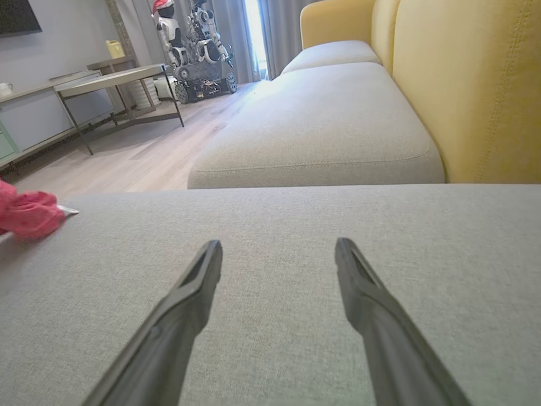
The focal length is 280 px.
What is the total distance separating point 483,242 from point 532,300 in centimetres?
6.8

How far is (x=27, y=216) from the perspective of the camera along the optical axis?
1.262ft

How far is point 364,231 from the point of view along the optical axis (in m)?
0.294

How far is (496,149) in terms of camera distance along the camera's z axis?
1.464ft

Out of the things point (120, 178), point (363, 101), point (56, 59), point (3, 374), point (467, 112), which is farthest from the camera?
point (56, 59)

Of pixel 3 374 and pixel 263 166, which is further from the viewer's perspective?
pixel 263 166

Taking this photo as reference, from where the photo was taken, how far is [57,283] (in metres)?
0.310

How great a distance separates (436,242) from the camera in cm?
26.1

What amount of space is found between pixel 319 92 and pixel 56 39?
283.0cm

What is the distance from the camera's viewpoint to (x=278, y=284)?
9.77 inches

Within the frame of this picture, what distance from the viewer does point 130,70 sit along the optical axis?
2.394 metres

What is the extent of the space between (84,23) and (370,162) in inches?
137.36

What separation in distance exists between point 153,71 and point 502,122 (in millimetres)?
2240

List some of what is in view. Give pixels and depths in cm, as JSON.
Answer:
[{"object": "yellow back cushions", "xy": [513, 88], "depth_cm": 39.9}, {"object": "slim-legged side table", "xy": [120, 75], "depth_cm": 201.6}]

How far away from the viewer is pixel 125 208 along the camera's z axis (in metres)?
0.452

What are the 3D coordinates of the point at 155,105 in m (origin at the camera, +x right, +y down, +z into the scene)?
(-1.314, -1.113, 3.304)

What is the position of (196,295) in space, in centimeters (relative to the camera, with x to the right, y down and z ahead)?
(-2.2, 2.8, 8.2)

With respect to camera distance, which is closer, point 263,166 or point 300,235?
point 300,235
